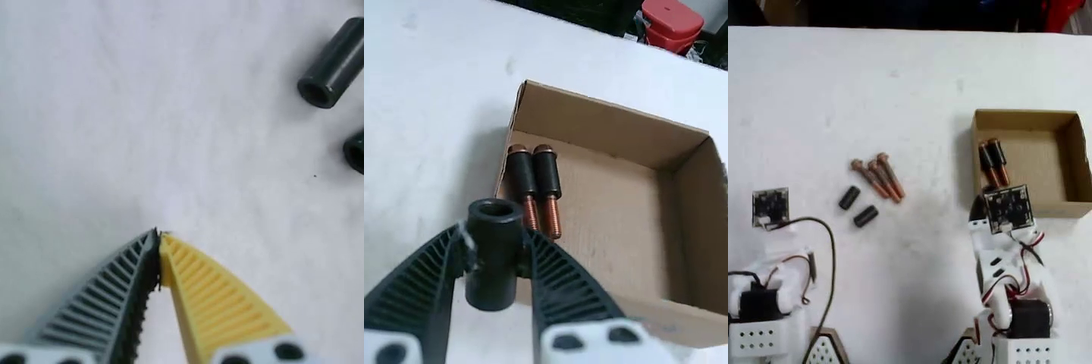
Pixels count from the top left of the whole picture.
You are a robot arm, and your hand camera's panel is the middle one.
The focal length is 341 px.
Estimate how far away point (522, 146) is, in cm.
27.7
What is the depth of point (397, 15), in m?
0.373
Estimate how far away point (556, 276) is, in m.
0.101
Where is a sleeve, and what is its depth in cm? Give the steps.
Location: (491, 255)
Edge pixels: (494, 199), (494, 311)
Size in the image = 311 − 199 = 112 px
True size ≈ 4.2 cm
Distance = focal length × true size / size in the image = 341 × 4.2 / 112 = 12.8 cm
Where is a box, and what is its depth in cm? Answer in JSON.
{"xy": [617, 132], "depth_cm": 29.4}
